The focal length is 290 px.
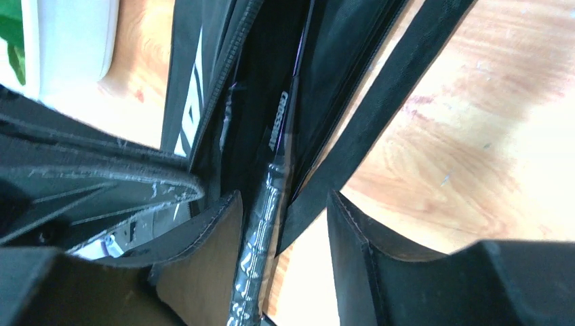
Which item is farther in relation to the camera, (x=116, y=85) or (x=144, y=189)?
(x=116, y=85)

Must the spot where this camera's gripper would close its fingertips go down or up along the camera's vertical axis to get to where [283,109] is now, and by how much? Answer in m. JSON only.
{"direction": "up", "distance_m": 0.048}

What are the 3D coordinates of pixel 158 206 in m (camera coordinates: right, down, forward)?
(-0.059, 0.021, 0.136)

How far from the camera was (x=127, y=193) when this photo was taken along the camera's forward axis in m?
0.125

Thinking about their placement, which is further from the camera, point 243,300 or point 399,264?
point 243,300

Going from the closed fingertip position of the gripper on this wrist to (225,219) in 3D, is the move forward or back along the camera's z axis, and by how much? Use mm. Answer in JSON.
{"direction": "back", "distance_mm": 40}

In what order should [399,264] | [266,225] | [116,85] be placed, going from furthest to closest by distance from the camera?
1. [116,85]
2. [266,225]
3. [399,264]

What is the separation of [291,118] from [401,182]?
2.74 inches

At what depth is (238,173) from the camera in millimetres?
194

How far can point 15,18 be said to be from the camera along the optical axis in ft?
0.715

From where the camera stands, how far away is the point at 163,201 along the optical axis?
0.135m

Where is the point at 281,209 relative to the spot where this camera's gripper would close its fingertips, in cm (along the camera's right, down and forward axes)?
(0.4, 1.3, 3.7)

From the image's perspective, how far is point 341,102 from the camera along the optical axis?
0.160 m

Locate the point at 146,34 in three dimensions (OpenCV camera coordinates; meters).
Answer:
(-0.126, -0.116, 0.263)

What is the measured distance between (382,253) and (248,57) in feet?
0.473

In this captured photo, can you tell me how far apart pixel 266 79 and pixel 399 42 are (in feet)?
0.249

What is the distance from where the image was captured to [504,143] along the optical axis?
0.394ft

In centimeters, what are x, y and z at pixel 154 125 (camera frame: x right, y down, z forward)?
(-13.0, -3.5, 29.0)

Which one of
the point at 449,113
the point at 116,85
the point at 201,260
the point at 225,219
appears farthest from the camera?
the point at 116,85

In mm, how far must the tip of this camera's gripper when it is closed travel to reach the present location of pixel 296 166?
37

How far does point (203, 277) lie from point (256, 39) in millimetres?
139

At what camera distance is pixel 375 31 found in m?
0.140

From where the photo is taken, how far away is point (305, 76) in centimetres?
16.6

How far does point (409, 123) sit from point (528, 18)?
5.7 cm

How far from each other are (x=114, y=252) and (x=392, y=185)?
0.403m

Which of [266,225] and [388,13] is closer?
[388,13]

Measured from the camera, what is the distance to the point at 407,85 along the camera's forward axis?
0.138 m
